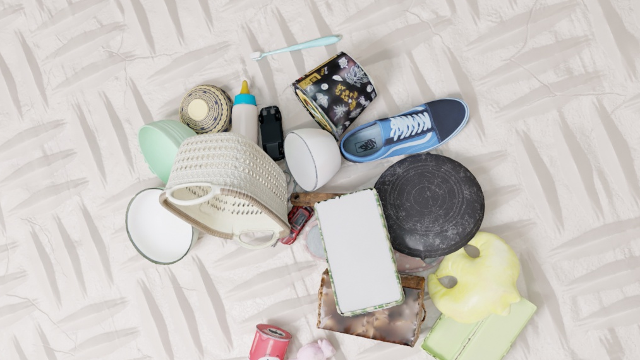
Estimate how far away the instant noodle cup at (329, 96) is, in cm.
104.9
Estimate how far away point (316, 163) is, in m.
1.02
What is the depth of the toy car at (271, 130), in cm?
111.9
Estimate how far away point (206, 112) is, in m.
1.10
